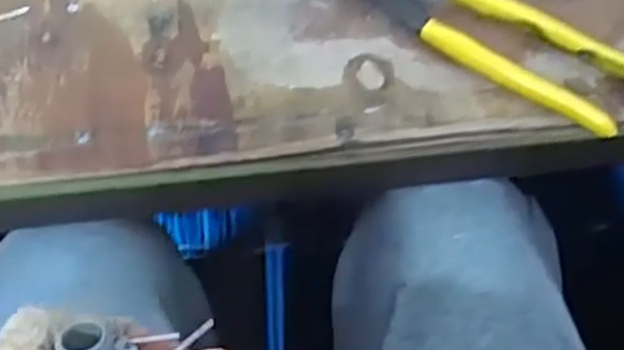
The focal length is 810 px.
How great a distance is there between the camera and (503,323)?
0.412 m

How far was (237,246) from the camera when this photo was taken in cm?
108.7

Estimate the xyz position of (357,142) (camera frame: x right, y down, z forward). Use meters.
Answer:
(0.022, -0.016, 0.396)

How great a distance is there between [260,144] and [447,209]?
0.355 ft

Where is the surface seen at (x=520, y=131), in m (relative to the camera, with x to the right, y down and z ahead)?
(0.103, -0.022, 0.400)

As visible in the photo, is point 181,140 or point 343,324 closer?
point 181,140

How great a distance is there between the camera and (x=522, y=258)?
427mm

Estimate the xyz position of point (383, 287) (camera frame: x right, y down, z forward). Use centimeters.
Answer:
(3.8, 6.0, 43.6)

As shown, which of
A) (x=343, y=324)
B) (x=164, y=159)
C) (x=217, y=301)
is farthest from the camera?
(x=217, y=301)

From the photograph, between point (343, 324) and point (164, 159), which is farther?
point (343, 324)

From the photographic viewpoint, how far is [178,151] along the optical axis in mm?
391

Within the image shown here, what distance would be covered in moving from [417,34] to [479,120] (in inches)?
2.41

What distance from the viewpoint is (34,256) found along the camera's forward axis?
436 millimetres

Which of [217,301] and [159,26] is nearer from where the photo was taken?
[159,26]

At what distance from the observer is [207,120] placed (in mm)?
401

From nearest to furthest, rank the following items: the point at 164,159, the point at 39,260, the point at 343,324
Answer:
the point at 164,159 < the point at 39,260 < the point at 343,324

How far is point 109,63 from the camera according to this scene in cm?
41.2

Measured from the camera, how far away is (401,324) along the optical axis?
1.392 feet

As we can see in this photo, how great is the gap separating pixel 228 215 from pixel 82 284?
663 mm

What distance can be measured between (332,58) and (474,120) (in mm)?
80

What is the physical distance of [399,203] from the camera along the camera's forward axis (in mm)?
443

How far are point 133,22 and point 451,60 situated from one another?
167 millimetres

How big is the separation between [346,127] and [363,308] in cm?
11.3
